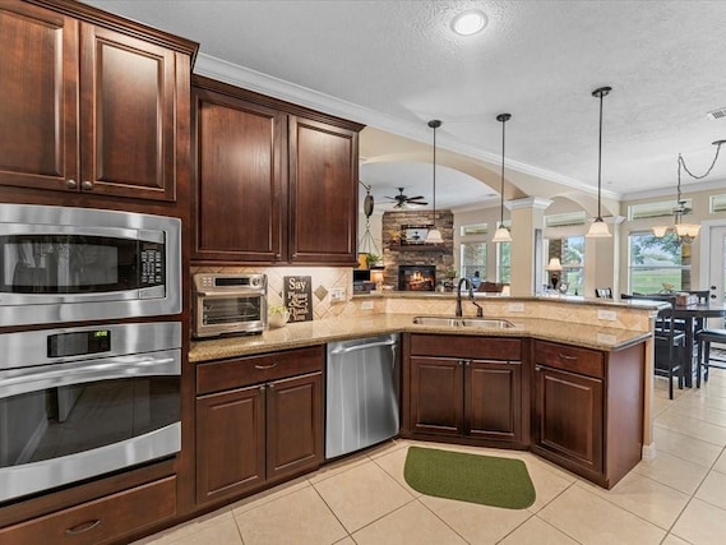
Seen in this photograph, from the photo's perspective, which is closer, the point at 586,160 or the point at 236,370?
the point at 236,370

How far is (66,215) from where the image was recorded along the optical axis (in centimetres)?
158

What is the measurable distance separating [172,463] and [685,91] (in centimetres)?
444

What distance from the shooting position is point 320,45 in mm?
2274

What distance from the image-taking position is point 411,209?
9.51 metres

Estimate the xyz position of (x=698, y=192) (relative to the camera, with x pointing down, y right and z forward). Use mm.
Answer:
(-1377, 5761, 5952)

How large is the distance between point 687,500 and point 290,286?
9.62 ft

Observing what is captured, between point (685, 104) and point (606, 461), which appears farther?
point (685, 104)

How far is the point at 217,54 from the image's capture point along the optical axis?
2.41 meters

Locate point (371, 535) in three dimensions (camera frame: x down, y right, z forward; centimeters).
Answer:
(136, 5, 185)

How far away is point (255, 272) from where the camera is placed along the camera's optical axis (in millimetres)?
2778

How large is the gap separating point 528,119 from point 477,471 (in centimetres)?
310

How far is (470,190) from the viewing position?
735 cm

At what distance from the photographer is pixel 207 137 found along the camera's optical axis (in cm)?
225

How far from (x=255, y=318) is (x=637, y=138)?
4.39m

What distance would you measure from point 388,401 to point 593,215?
6.40 m

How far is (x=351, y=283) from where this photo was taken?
10.8 feet

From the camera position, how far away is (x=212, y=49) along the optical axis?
2351 mm

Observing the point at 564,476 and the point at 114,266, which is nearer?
the point at 114,266

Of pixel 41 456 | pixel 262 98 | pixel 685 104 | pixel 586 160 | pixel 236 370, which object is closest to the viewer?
pixel 41 456

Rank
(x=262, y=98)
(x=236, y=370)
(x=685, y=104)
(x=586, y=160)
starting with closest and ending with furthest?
(x=236, y=370)
(x=262, y=98)
(x=685, y=104)
(x=586, y=160)

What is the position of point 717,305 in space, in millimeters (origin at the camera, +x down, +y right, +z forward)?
(407, 4350, 4245)

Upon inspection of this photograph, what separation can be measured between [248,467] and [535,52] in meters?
3.14
